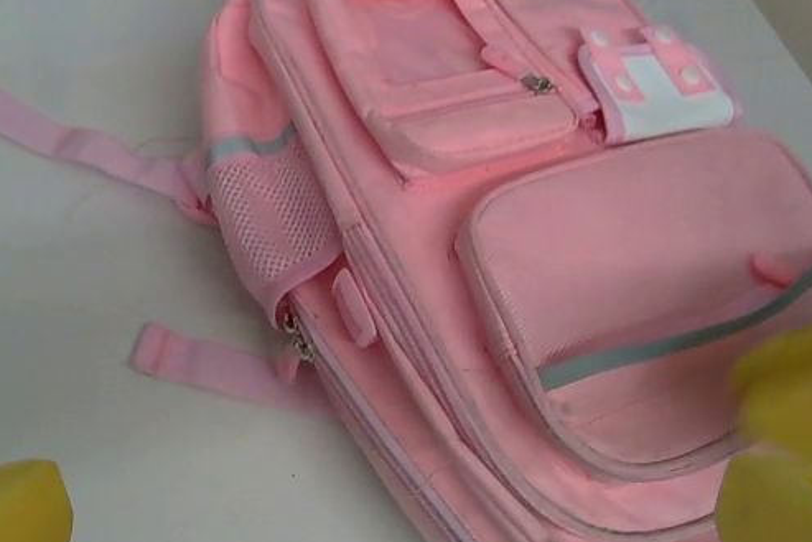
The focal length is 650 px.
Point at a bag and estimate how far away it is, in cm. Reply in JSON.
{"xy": [521, 299], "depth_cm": 28.3}
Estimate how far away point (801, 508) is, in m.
0.076
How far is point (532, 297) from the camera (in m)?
0.285
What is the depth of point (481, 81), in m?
0.334
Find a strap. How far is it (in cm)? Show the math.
Pixel: (213, 366)
Endpoints: (230, 395), (243, 351)
Span in pixels = sqrt((243 - 230)^2 + (395 - 351)^2) = 46 px
True span ≈ 2.4 cm
Depth = focal length * true span / span in pixels = 650 * 2.4 / 46 = 33.9 cm
